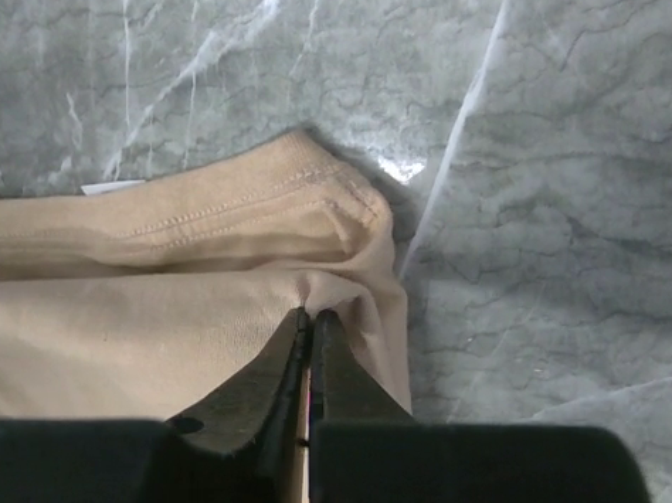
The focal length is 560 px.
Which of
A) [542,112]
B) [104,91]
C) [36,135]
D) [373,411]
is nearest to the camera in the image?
[373,411]

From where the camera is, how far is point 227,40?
0.518ft

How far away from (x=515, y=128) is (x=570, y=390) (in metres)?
0.08

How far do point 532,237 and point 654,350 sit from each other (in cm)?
4.4

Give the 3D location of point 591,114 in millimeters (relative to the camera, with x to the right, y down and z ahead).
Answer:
(59, -32, 128)

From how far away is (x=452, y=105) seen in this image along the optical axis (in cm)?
14.0

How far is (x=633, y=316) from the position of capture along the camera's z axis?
0.475ft

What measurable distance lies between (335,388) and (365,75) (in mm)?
88

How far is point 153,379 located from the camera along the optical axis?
0.629 ft

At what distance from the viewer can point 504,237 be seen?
5.90 inches

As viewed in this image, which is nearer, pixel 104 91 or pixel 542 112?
pixel 542 112

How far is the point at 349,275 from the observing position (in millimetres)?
159

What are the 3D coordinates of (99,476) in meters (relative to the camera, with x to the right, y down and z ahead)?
(-0.014, 0.013, 0.032)

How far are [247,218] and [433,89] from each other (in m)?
0.07

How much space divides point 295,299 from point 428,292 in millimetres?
40

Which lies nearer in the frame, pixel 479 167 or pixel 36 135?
pixel 479 167

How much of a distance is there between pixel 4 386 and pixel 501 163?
23.2 cm

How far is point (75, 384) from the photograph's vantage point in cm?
22.3

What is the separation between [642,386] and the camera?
152 millimetres

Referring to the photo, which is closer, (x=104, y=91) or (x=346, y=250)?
(x=346, y=250)

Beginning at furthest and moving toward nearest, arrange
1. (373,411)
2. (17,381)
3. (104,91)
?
(17,381) → (104,91) → (373,411)

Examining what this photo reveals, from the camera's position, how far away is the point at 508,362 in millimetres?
166

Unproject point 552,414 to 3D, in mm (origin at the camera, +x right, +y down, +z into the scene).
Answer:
(65, 49, 168)
